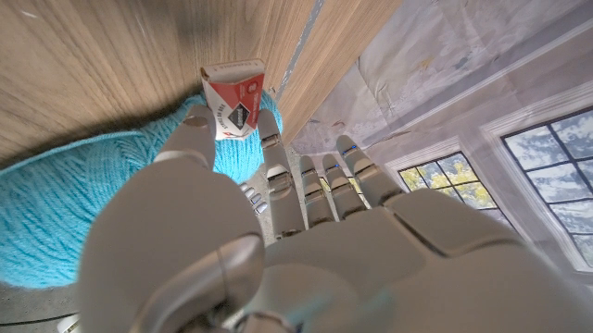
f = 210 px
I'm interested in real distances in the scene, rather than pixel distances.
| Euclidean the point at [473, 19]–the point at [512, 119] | 0.168 m |
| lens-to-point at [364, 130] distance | 0.603 m |
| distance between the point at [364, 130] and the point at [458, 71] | 0.251 m |
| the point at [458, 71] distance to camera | 0.377 m |
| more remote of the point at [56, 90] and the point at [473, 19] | the point at [473, 19] |
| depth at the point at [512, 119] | 0.349 m |
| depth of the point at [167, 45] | 0.167 m |
